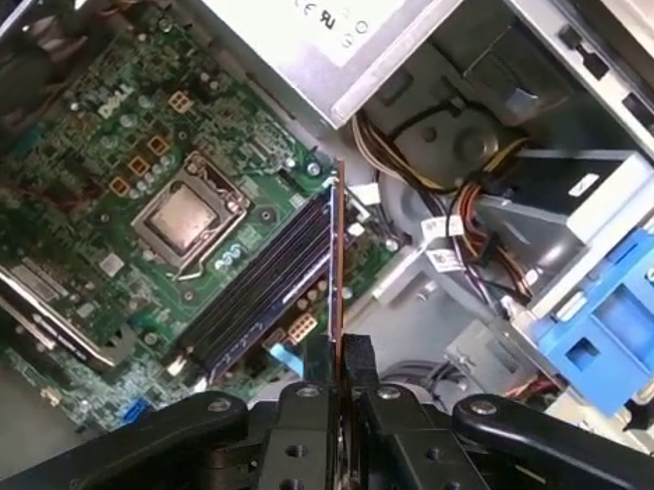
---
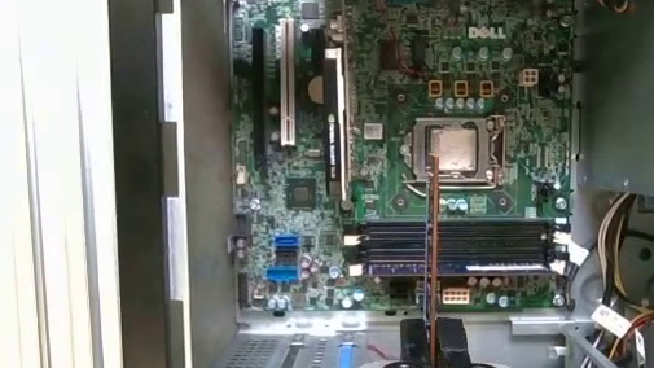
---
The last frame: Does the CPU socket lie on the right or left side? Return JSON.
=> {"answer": "right"}
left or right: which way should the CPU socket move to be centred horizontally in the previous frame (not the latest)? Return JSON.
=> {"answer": "right"}
